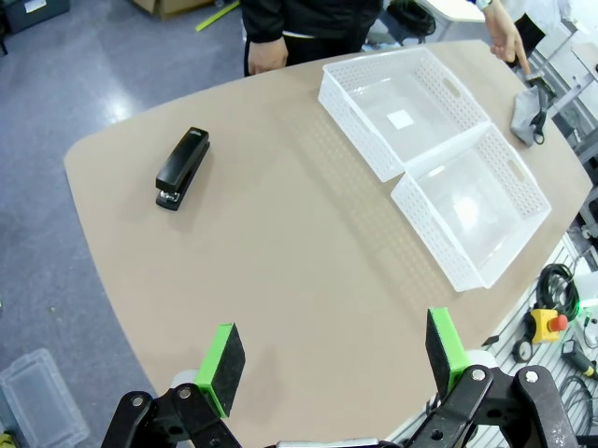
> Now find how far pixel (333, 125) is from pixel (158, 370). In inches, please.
18.2
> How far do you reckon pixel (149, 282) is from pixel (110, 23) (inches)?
89.9
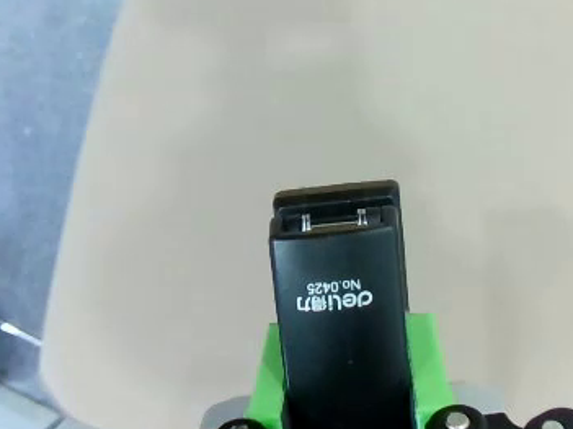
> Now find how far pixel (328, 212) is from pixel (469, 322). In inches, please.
6.8
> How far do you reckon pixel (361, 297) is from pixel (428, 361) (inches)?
0.9
